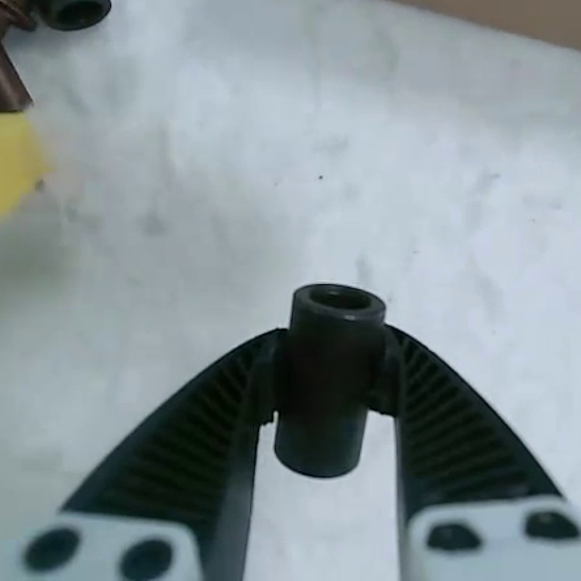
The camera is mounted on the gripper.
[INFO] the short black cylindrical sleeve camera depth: 5 inches
